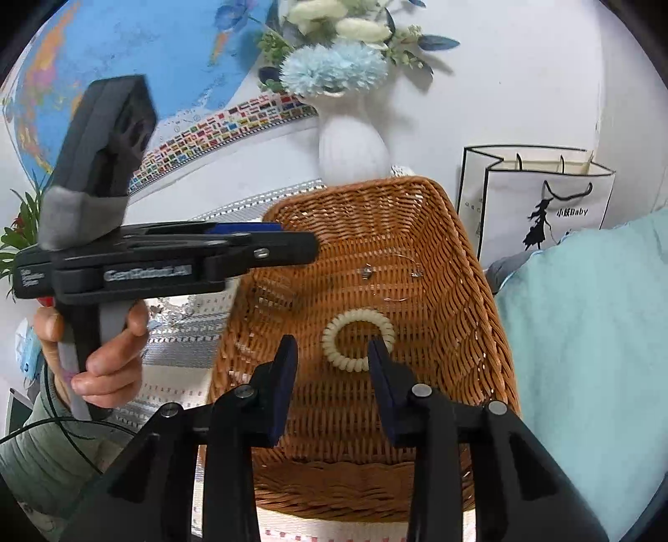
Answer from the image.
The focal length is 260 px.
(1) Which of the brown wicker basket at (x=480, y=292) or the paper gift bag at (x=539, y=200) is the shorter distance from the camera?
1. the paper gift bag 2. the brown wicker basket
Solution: 2. the brown wicker basket
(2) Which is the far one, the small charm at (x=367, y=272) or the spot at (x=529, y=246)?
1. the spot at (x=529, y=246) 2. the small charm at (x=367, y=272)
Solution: 1. the spot at (x=529, y=246)
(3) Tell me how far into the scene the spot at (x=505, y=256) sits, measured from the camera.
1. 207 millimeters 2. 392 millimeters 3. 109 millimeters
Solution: 2. 392 millimeters
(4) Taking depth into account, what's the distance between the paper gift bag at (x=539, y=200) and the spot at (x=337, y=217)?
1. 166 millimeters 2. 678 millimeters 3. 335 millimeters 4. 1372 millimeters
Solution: 3. 335 millimeters
